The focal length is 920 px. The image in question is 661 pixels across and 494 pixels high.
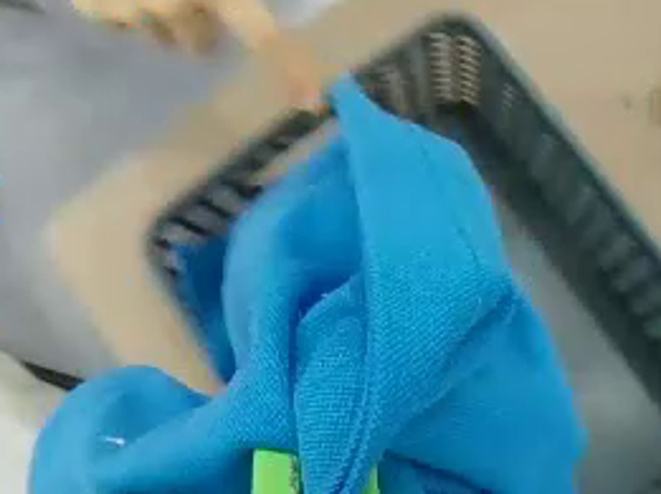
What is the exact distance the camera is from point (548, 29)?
1.967ft

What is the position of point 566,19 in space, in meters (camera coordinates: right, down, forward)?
(0.160, -0.155, 0.599)

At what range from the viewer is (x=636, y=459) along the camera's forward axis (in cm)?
54.6

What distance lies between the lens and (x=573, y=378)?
0.560 m

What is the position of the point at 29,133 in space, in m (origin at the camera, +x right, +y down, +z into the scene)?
(-0.555, -0.209, 1.624)

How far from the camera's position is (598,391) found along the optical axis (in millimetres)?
557

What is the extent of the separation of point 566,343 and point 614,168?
0.389ft

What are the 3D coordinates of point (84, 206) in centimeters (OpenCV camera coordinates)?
(-17.4, -2.9, 63.5)

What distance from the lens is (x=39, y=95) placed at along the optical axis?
1.632m

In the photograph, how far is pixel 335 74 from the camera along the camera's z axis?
2.030ft

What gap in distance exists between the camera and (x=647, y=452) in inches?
21.49

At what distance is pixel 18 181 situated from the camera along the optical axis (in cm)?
161.4

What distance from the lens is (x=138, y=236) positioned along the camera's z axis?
24.57 inches
